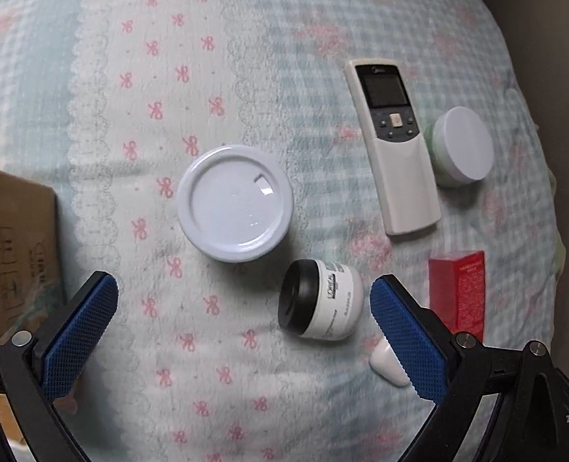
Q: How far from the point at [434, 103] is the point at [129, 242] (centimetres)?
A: Approx. 30.7 centimetres
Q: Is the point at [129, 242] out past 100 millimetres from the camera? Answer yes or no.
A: Yes
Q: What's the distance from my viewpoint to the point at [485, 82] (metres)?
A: Approx. 0.281 metres
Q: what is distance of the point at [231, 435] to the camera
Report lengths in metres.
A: Approx. 0.211 metres
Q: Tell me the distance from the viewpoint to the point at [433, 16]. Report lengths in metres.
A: Approx. 0.269 metres
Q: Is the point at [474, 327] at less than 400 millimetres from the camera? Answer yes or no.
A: Yes
